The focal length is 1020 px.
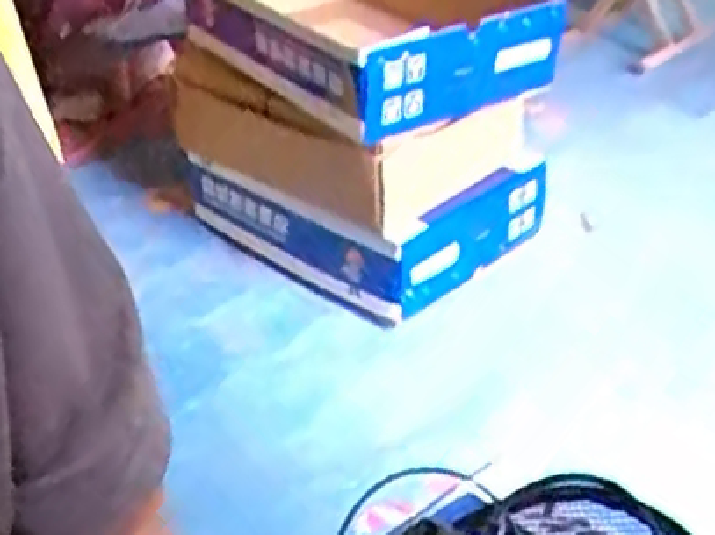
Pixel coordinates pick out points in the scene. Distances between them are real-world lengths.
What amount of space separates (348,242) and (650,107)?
0.916 metres

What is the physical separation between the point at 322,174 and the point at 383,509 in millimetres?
406

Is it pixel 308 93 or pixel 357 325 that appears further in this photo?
pixel 357 325

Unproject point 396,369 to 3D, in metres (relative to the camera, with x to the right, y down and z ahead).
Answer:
(0.047, 0.125, 1.268)

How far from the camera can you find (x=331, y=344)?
1.308m

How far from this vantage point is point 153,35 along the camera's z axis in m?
1.463

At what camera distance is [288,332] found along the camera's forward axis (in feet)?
4.348

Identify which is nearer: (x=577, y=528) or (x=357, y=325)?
(x=577, y=528)

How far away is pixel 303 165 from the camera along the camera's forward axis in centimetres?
123.8

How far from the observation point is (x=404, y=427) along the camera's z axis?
1.206 meters

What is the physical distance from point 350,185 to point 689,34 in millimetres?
903

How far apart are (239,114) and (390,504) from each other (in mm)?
538

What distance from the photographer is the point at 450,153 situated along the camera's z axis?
122.7 centimetres

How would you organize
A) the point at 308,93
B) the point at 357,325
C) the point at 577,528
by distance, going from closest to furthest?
the point at 577,528, the point at 308,93, the point at 357,325

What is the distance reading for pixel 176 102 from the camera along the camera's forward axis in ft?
4.595

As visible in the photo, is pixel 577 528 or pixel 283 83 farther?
pixel 283 83

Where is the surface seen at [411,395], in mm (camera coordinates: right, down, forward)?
(65, 154, 1239)

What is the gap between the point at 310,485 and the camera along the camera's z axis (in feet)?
3.920

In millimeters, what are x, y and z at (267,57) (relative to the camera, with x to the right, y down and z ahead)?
(-106, -250, 1205)

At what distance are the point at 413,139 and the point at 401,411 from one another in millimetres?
322

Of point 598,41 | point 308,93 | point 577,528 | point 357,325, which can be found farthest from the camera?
point 598,41

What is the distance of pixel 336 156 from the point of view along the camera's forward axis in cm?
117.7

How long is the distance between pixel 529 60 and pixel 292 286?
16.38 inches
